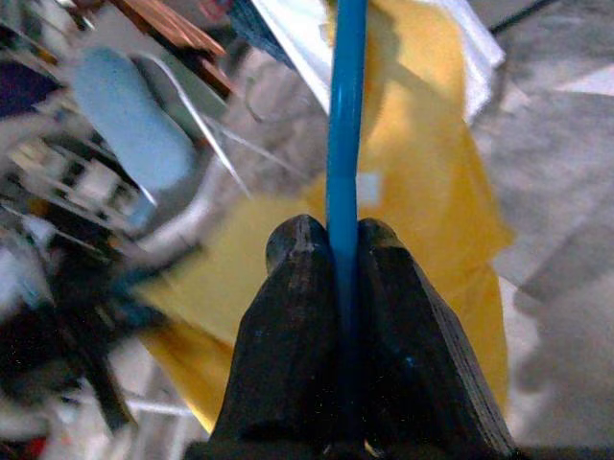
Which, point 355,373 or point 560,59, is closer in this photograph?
point 355,373

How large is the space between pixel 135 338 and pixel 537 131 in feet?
3.132

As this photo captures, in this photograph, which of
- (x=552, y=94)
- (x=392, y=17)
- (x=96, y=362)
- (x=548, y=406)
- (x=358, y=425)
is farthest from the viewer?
(x=552, y=94)

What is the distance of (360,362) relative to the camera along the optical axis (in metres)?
0.070

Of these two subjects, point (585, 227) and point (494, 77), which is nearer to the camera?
point (585, 227)

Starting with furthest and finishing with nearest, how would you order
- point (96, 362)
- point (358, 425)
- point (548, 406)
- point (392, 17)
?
point (548, 406)
point (96, 362)
point (392, 17)
point (358, 425)

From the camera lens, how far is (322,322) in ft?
0.201

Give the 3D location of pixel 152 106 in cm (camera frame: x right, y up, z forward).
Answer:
(-44.7, 35.0, 112.0)

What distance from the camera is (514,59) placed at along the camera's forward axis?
101.4cm

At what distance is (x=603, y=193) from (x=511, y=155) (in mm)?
210

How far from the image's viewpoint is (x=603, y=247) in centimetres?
68.1

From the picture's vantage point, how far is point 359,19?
0.282 ft

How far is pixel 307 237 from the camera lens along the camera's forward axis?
82 mm

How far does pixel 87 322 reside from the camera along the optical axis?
0.177m

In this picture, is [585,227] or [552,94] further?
[552,94]

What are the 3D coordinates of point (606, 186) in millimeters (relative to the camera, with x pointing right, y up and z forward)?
(565, 78, 727)

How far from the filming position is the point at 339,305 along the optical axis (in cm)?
7.3

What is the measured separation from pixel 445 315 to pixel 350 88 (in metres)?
0.050

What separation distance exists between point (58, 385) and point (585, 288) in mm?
776

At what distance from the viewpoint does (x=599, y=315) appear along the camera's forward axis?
25.21 inches

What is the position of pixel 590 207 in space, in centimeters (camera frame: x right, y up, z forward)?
(53.6, 3.8, 72.9)

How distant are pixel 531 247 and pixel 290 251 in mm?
822

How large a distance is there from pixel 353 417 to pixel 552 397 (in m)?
0.731
